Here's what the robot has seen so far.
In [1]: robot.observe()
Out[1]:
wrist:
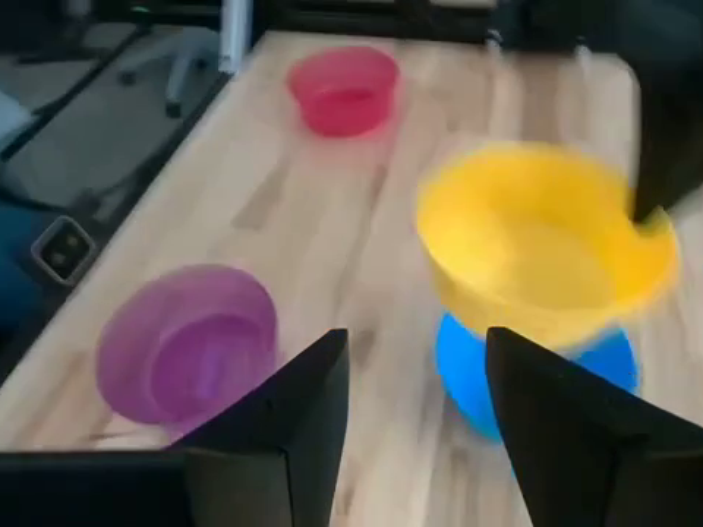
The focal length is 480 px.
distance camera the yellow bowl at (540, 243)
25.8 centimetres.
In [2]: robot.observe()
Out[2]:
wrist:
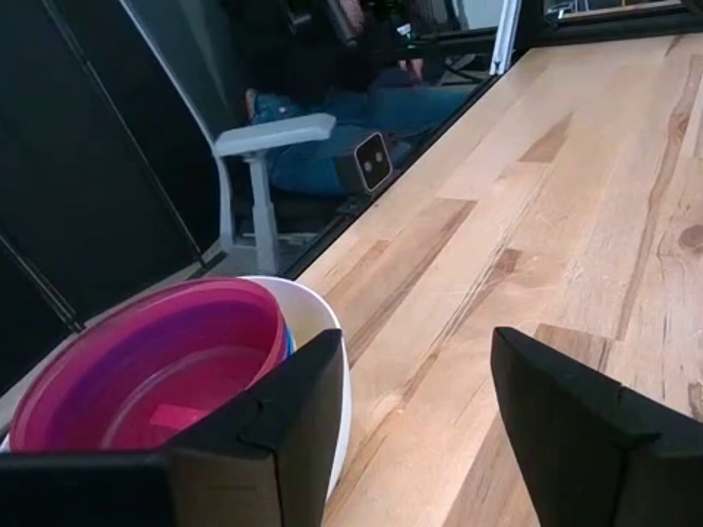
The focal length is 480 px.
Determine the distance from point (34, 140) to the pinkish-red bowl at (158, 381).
69.7 centimetres.
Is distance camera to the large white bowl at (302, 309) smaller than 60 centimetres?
Yes.
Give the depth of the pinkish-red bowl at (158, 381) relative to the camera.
26.6 centimetres.
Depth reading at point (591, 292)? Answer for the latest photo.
27.6 centimetres.
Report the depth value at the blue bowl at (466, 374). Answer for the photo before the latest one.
31.0 centimetres.
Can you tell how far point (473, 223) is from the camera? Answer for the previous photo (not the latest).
25.4 centimetres.
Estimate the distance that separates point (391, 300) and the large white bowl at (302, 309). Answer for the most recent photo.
8.1 centimetres.
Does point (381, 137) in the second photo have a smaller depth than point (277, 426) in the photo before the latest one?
No.
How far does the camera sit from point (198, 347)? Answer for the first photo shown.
36.9 centimetres.
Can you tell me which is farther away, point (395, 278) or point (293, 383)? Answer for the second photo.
Point (395, 278).
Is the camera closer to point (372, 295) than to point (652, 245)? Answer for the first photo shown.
No.
